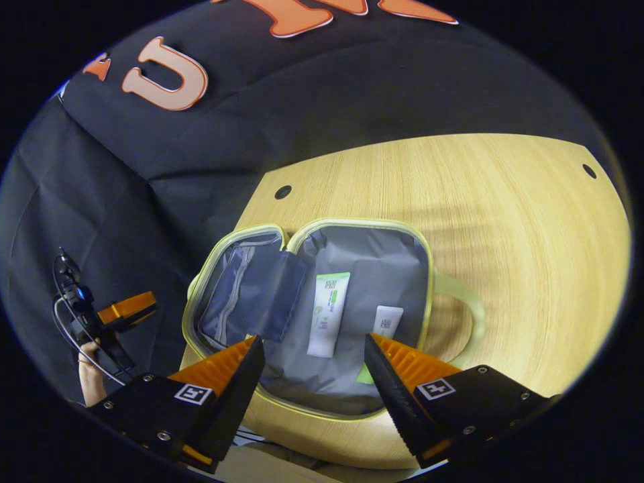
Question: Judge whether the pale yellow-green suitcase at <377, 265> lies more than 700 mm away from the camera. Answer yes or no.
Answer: No

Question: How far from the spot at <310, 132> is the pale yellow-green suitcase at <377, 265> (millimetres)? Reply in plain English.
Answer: The direct distance between the pale yellow-green suitcase at <377, 265> and the spot at <310, 132> works out to 389 mm.

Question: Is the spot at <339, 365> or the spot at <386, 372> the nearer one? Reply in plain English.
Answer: Of the spot at <339, 365> and the spot at <386, 372>, nearest the camera position is the spot at <386, 372>.

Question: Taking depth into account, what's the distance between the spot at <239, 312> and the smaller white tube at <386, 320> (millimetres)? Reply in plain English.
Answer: The actual distance between the spot at <239, 312> and the smaller white tube at <386, 320> is close to 255 mm.

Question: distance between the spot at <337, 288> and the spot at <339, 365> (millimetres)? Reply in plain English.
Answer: Taking depth into account, the spot at <337, 288> and the spot at <339, 365> are 126 mm apart.

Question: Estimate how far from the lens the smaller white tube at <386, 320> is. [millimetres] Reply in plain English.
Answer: The camera depth at the smaller white tube at <386, 320> is 241 mm.

